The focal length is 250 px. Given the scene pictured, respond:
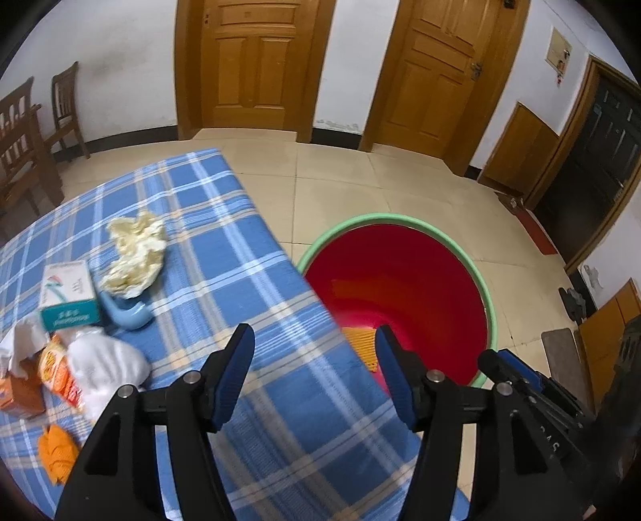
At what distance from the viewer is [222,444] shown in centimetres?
11.6

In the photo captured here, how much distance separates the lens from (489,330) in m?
0.222

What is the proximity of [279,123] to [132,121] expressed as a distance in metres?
1.200

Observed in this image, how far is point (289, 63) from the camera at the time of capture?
1.266 meters

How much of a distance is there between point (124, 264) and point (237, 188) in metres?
0.159

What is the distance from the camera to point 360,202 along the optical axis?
49.01 inches

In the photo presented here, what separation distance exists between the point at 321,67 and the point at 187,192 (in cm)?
146.0

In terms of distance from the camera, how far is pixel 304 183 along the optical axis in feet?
4.175

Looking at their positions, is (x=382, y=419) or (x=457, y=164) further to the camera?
(x=457, y=164)

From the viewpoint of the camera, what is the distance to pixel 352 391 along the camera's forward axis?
152 mm

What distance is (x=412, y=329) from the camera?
1.384 ft

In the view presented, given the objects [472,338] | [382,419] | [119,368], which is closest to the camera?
[119,368]

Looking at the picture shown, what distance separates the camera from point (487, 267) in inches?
43.81

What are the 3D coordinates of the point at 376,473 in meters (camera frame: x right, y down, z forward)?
(0.039, 0.136, 0.115)

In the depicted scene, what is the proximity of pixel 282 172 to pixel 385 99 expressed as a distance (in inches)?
35.31

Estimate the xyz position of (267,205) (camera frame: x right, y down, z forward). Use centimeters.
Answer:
(-23.5, -27.8, 111.7)

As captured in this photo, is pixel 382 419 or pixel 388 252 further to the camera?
pixel 388 252
